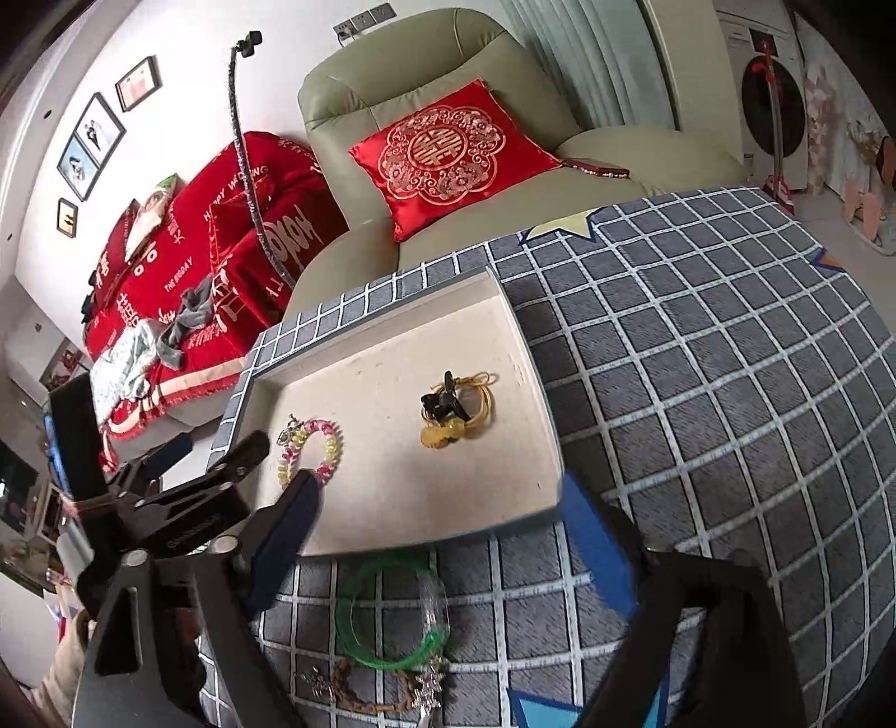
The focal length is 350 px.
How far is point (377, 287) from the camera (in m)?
0.413
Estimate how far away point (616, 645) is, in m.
0.119
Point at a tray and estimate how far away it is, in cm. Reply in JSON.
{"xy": [393, 494], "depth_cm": 22.9}
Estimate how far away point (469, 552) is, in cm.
18.7
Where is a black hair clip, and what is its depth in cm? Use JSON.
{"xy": [440, 405], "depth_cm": 23.4}
